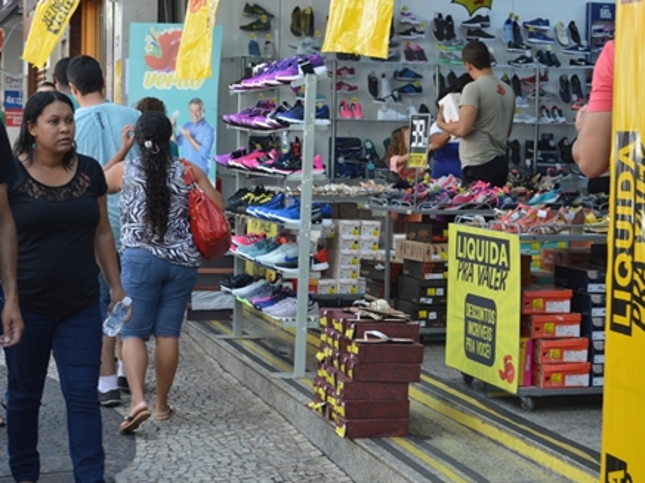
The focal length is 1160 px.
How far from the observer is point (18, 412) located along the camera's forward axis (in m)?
5.58

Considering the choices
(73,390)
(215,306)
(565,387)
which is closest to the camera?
(73,390)

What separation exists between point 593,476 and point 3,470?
3.15 meters

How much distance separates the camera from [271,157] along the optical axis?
8672 millimetres

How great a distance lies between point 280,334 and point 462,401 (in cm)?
341

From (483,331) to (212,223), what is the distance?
5.83 feet

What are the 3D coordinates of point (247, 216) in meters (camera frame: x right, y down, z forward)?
(-0.58, -0.19, 9.00)

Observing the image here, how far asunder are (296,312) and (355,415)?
6.51ft

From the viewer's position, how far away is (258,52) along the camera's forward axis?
13.5 m

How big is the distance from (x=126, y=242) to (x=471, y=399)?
2301 mm

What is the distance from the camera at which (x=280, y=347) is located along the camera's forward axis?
30.7 ft

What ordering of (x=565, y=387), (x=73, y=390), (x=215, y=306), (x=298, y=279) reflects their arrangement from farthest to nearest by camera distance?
1. (x=215, y=306)
2. (x=298, y=279)
3. (x=565, y=387)
4. (x=73, y=390)

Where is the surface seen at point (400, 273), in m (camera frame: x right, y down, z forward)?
(0.61, 0.25, 9.07)

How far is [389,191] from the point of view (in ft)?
31.5

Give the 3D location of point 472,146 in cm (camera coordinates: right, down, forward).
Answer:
(121, -76, 932)

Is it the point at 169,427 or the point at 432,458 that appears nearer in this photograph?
the point at 432,458

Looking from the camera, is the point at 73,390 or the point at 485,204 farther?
the point at 485,204

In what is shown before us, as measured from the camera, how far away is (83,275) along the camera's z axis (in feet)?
17.8

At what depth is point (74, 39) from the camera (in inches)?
822

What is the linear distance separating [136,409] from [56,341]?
157 cm

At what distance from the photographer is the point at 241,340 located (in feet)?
31.8

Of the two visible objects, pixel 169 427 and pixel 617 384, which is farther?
pixel 169 427

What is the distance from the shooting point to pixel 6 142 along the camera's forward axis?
492 centimetres
